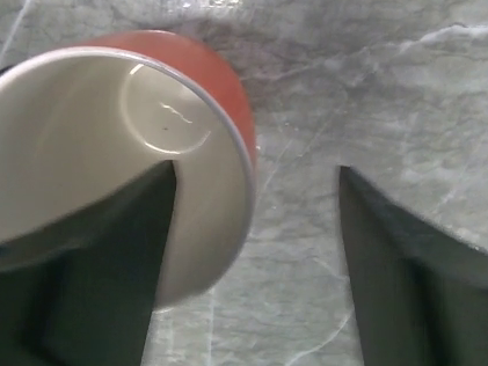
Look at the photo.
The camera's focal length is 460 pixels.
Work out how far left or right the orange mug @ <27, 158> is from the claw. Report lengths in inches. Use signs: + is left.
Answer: +2.8
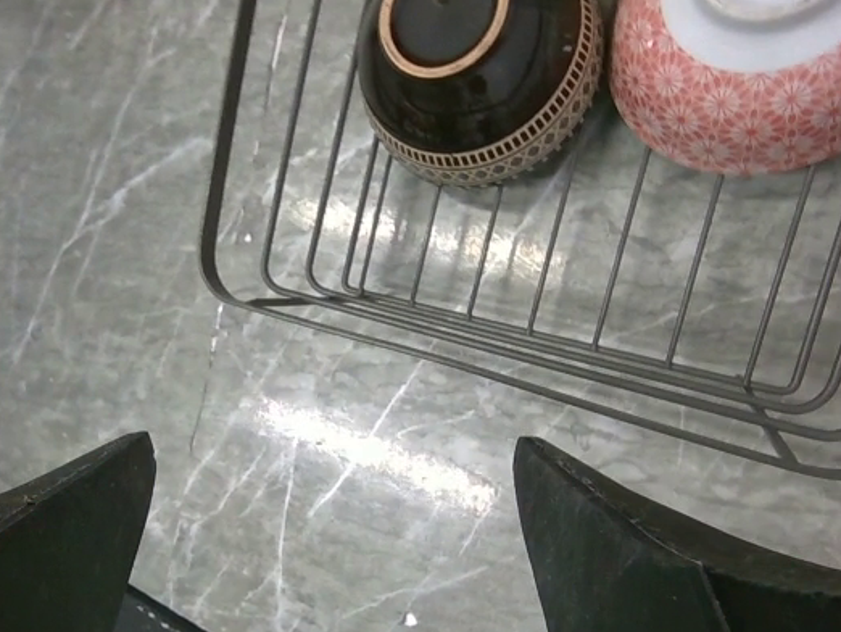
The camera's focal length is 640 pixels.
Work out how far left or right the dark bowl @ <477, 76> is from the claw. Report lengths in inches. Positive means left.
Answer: -2.1
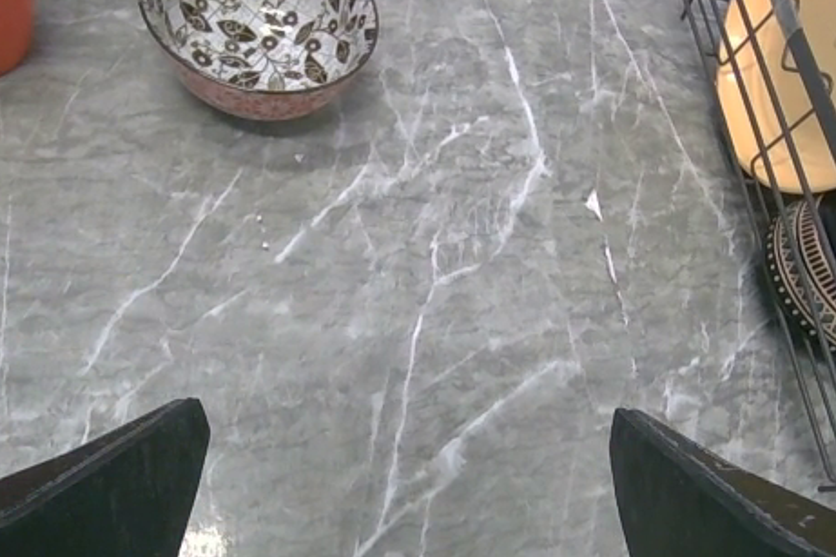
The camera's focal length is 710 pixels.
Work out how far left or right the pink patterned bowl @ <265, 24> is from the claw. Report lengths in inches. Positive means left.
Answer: +3.7
